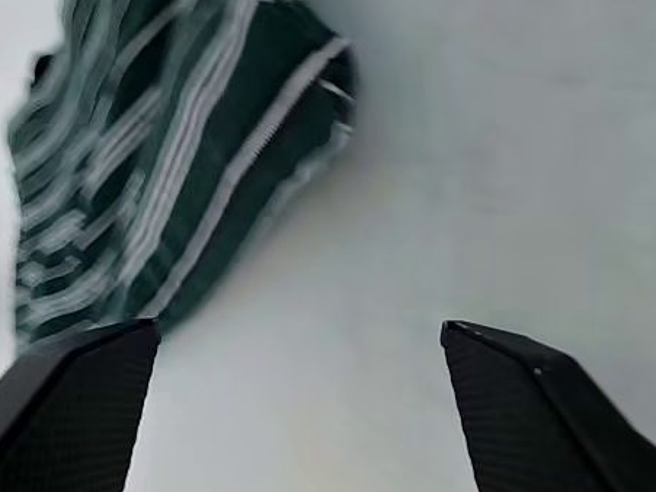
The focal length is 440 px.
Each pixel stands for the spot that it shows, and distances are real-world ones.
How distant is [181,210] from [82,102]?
143 millimetres

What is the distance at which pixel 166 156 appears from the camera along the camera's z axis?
0.17 meters

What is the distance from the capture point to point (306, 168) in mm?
148

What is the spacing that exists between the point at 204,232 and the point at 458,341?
11.1 centimetres

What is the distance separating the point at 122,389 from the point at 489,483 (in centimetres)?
6.9

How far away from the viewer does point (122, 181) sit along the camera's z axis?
0.749 ft

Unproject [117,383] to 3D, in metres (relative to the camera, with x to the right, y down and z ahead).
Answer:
(-0.038, 0.025, 0.075)

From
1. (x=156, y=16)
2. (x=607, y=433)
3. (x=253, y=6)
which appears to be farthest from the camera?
(x=156, y=16)

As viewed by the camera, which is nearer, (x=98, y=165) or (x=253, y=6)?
(x=253, y=6)

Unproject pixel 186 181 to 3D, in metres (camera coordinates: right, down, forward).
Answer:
(-0.052, -0.023, 0.166)

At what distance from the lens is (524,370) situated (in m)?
0.07

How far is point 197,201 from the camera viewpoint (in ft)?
0.54

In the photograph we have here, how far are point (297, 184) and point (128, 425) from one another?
0.10 meters

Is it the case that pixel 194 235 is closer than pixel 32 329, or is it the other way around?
pixel 194 235

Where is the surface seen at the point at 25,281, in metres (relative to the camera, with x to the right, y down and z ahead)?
(-0.223, 0.026, 0.318)

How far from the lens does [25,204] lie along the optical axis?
32.2 cm

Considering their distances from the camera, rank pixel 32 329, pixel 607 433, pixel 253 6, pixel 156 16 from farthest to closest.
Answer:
pixel 32 329 > pixel 156 16 > pixel 253 6 > pixel 607 433

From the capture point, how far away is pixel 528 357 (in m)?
0.07

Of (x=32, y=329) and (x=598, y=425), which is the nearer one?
(x=598, y=425)

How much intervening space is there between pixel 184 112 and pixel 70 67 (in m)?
0.17

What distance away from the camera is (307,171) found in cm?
14.9

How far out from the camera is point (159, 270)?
18.5 cm

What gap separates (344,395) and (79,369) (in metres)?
0.09
